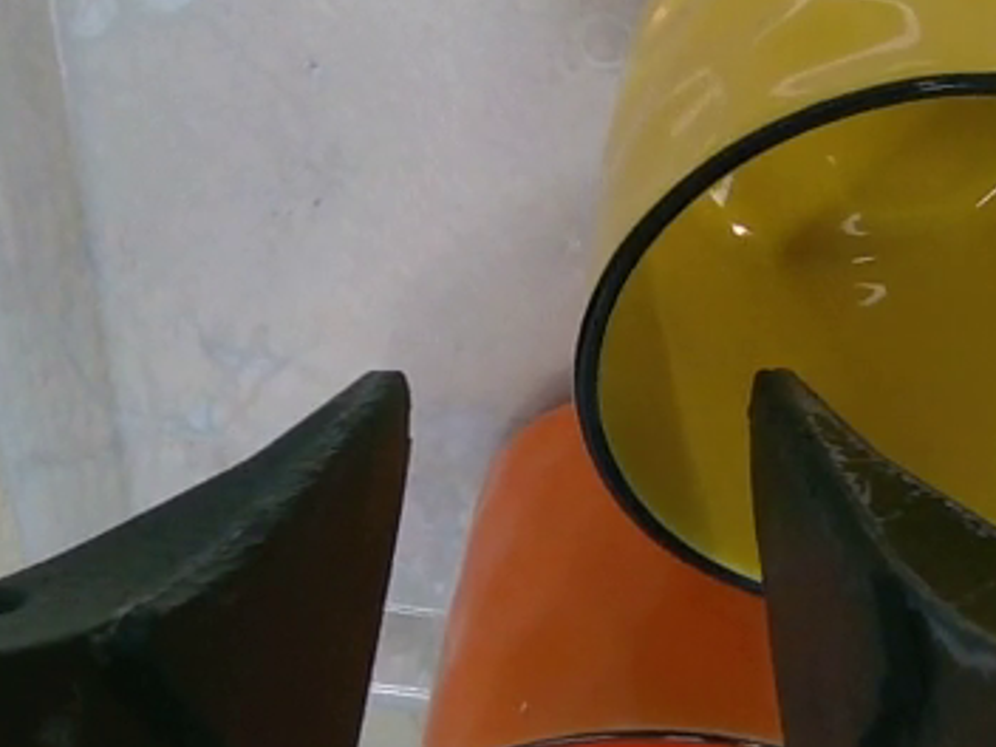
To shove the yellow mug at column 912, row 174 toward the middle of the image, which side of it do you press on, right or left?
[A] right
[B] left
A

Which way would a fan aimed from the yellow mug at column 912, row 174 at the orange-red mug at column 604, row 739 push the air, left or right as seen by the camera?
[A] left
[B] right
A

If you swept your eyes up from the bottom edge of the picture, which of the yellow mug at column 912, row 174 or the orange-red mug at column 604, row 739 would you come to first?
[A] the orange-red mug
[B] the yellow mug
A

